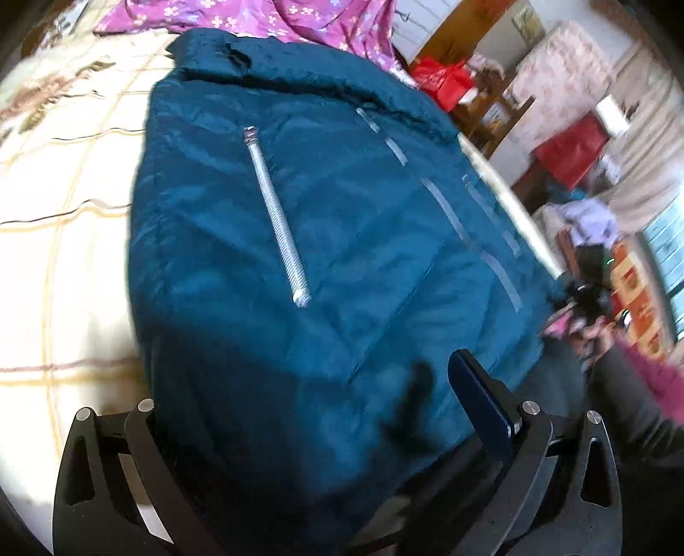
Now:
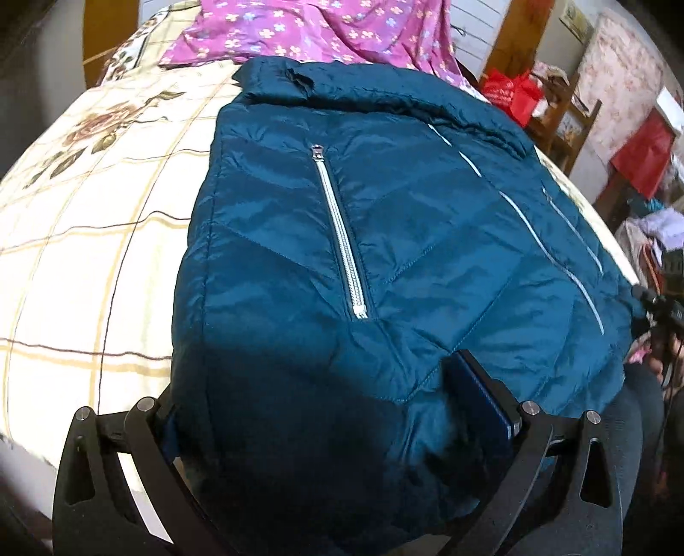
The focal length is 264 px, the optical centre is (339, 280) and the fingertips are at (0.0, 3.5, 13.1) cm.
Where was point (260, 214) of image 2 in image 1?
[203, 197]
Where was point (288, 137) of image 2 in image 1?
[221, 118]
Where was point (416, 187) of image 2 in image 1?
[345, 174]
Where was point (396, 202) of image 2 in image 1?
[328, 189]
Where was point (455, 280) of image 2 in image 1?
[384, 265]
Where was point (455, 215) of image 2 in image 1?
[382, 202]
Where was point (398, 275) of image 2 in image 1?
[332, 261]
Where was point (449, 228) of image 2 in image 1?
[377, 215]
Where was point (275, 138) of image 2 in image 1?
[209, 118]
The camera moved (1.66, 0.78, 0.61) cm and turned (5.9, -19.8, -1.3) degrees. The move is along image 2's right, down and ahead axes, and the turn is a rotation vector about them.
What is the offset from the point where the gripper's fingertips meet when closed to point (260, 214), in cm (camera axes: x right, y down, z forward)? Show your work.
In image 1: (203, 197)
Lens distortion: too large to triangulate
Depth: about 13.9 cm
Right of the camera: about -4.4 cm
Down from the camera: about -3.6 cm
Offset = (right, down, depth) - fingertips = (-4.4, -3.6, 13.9) - (0.0, 3.5, 13.1) = (-4.4, -7.1, 0.8) cm
Is that point where the fingertips would close? no
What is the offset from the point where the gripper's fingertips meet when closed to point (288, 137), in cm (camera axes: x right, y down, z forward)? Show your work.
In image 1: (221, 118)
Lens distortion: too large to triangulate
Depth: about 20.4 cm
Right of the camera: about -4.4 cm
Down from the camera: about -12.4 cm
Offset = (right, down, depth) - fingertips = (-4.4, -12.4, 20.4) - (0.0, 3.5, 13.1) = (-4.4, -15.9, 7.3) cm
Is that point where the fingertips would close? no
